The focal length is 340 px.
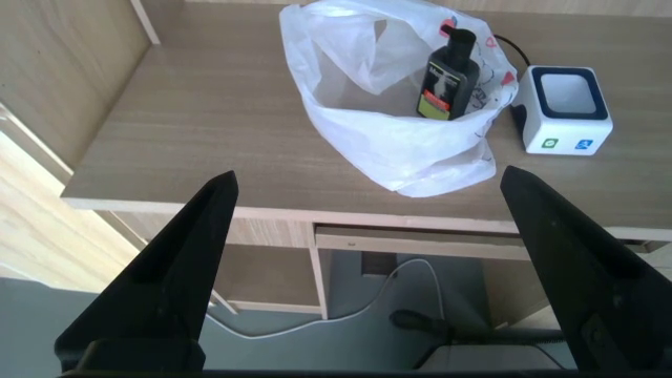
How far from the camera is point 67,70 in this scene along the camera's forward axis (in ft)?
1.502

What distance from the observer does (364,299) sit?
3.401 ft

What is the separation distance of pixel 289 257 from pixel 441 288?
467 mm

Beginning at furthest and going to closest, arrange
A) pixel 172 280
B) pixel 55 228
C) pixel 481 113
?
pixel 55 228 > pixel 481 113 > pixel 172 280

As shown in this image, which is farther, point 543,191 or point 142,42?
point 142,42

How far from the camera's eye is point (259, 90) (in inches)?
21.11

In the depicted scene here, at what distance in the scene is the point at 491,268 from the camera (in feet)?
3.353

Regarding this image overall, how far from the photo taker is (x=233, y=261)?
99.6cm

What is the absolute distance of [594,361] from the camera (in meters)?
0.083

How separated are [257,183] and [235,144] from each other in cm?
7.5

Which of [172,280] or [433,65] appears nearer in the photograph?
[172,280]

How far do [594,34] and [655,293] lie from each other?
765 mm

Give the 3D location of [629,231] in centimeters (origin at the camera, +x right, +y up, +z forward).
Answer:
(36.3, -4.0, 41.9)

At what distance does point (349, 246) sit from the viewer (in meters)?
0.536

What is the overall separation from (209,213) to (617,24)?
0.855 m

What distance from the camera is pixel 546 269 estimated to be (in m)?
0.099

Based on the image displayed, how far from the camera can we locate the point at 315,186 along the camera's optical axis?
0.438 metres

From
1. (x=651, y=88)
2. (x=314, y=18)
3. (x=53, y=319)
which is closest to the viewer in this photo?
(x=314, y=18)

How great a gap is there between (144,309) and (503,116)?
0.547 m

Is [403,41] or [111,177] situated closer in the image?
[111,177]

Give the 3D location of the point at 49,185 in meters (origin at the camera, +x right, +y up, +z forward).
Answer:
(-0.394, 0.019, 0.486)

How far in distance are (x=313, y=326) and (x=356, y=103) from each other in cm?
71.6

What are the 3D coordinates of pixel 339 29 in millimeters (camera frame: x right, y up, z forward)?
(11, 222, 455)
